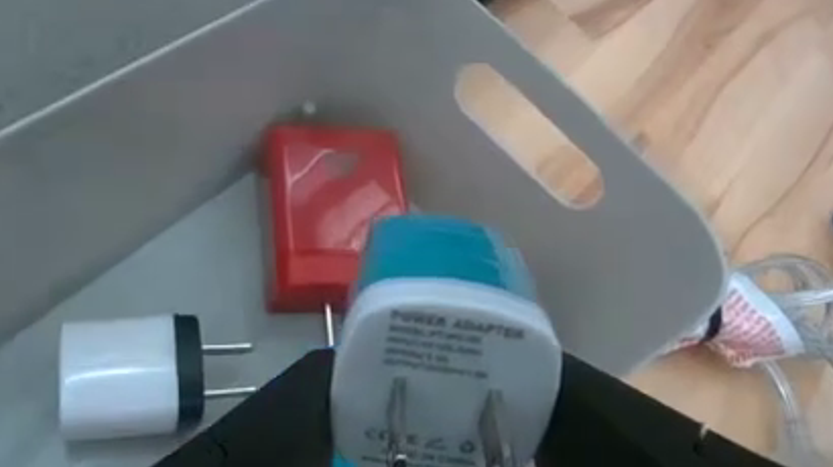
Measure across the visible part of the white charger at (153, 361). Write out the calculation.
Real size ≈ 3.1 cm
Edge pixels: (151, 317), (158, 433)
Apparent size = sqrt((158 - 151)^2 + (433 - 317)^2) = 116 px
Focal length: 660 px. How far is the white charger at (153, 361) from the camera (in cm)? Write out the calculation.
Distance from the camera = focal length * real size / apparent size = 660 * 3.1 / 116 = 17.6 cm
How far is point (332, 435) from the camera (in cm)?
9.4
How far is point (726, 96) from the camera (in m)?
0.367
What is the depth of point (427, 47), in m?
0.212
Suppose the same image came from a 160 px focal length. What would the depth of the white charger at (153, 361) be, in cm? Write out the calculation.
Distance from the camera = focal length * real size / apparent size = 160 * 3.1 / 116 = 4.3 cm
